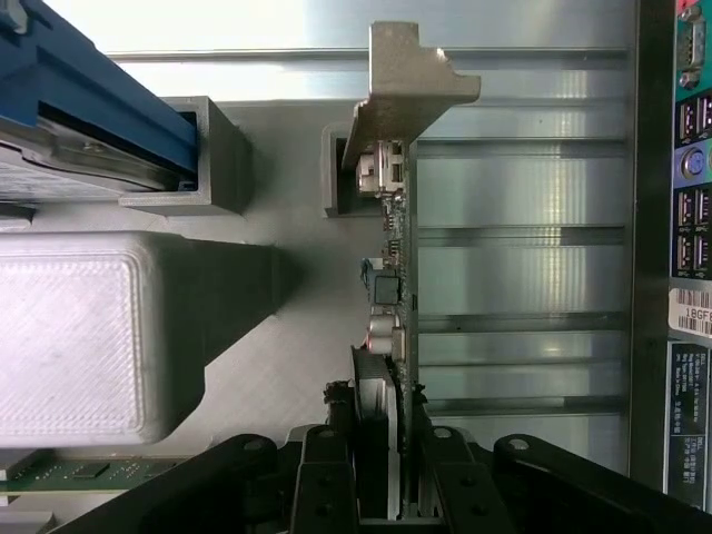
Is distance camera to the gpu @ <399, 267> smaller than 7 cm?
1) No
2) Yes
1)
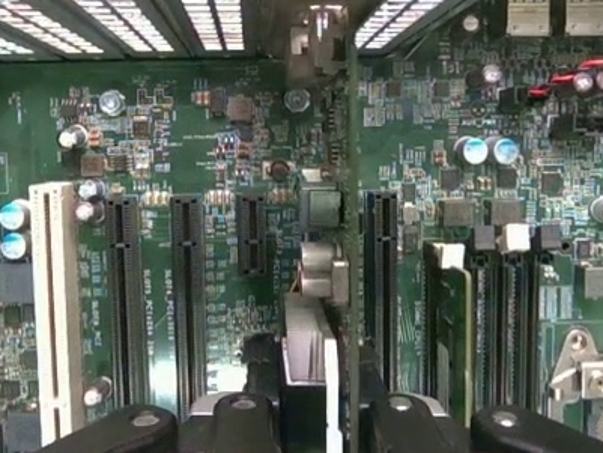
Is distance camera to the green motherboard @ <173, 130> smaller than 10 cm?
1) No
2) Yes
1)
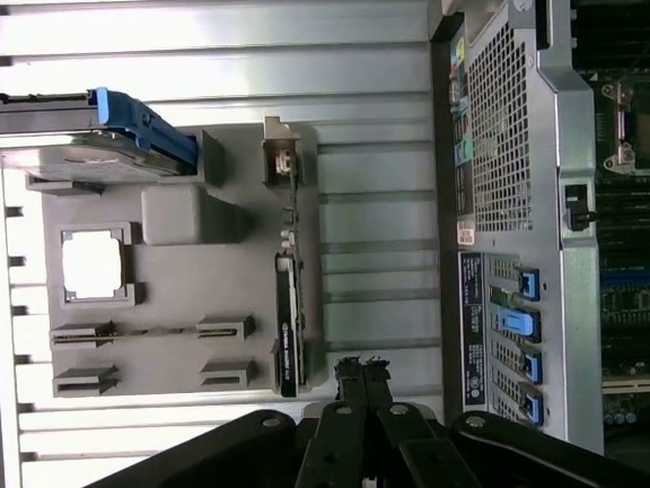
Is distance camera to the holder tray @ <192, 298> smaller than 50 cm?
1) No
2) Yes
2)
